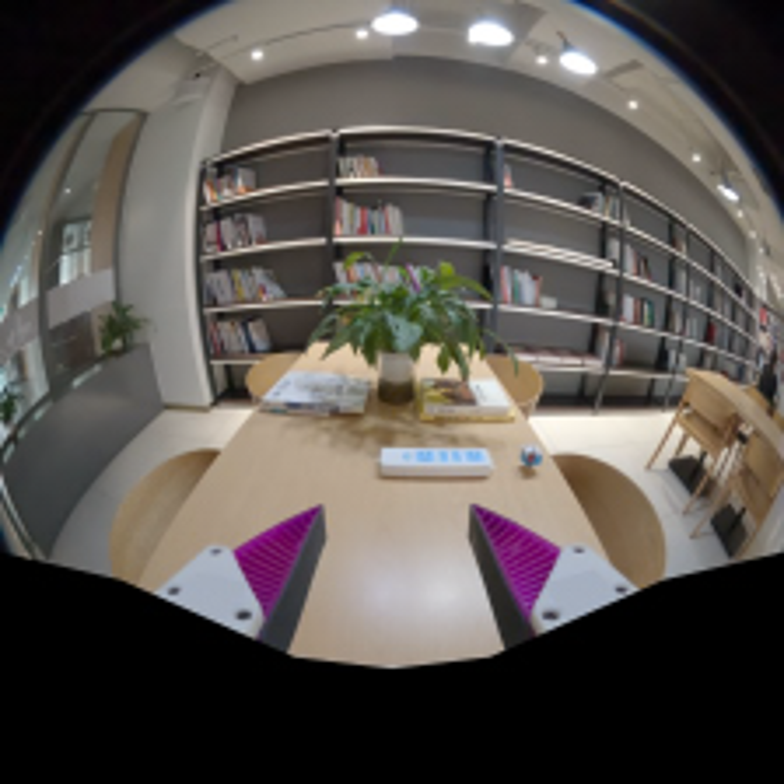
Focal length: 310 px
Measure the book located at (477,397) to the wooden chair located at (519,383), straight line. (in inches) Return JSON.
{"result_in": 18.8}
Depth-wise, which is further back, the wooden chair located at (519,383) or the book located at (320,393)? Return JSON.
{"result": "wooden chair"}
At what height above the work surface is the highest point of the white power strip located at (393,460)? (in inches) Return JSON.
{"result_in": 1.3}
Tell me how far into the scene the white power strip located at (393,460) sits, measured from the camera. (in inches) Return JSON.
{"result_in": 20.2}
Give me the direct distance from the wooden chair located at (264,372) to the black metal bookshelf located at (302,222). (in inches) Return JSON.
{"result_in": 58.9}
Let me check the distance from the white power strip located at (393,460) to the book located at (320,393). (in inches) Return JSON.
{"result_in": 12.0}
